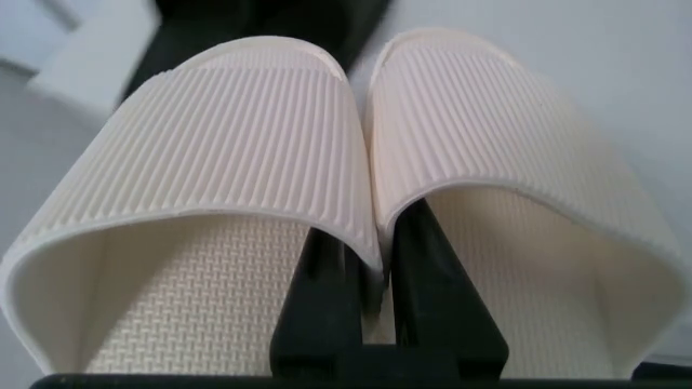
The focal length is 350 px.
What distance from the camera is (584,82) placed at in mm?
302

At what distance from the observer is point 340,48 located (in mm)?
315

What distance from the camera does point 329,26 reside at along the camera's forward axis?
0.32 meters

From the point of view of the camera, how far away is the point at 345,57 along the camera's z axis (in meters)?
0.31

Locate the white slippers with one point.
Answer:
(250,161)

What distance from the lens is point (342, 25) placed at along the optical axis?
0.32 meters

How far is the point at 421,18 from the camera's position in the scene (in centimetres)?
31.8

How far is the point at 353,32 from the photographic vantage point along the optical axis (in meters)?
0.32
